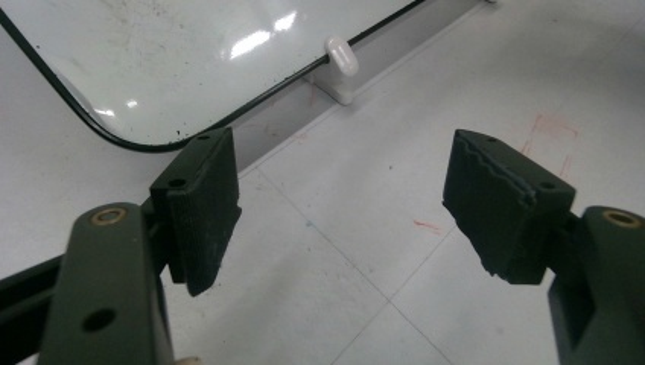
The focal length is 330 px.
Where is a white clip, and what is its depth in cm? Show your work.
Position in the image: (332, 73)
Edge pixels: (330, 95), (348, 45)
Span in the image = √((348 - 330)² + (95 - 45)²) = 53 px
Real span ≈ 3.2 cm
Distance from the camera = focal length · real span / span in the image = 330 · 3.2 / 53 = 19.9 cm
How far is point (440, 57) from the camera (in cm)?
22.7
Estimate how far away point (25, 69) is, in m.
0.203
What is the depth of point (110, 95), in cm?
12.9
